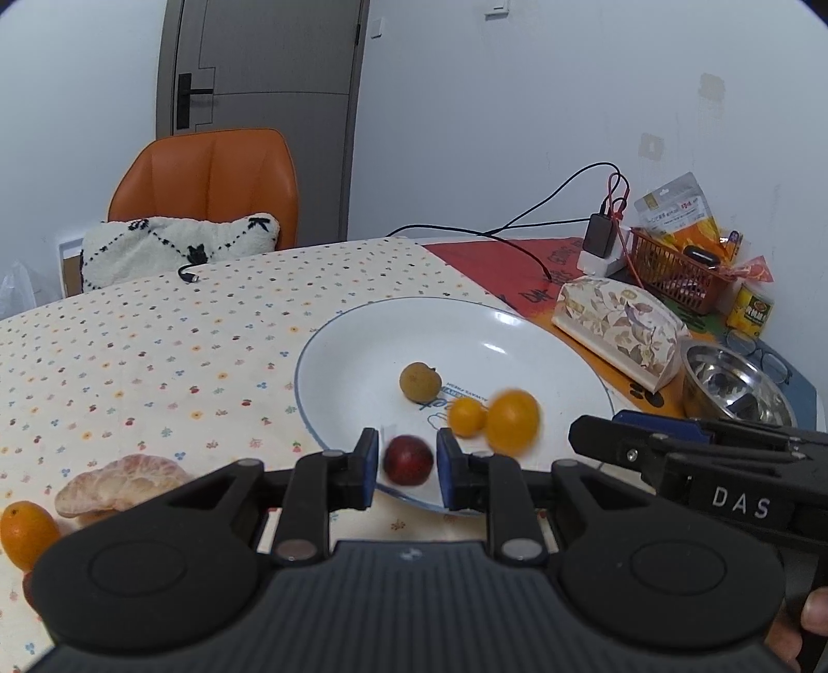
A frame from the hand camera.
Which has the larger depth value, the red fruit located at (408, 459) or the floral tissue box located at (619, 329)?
The floral tissue box
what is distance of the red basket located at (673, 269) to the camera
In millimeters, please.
Approx. 548 mm
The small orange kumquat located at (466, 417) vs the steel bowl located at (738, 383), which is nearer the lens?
The small orange kumquat
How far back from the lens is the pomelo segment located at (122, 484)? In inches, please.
Approx. 6.1 in
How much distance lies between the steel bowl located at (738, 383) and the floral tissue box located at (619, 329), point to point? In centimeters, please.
Approx. 15.7 cm
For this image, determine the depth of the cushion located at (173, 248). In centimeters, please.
Approx. 67.4 cm
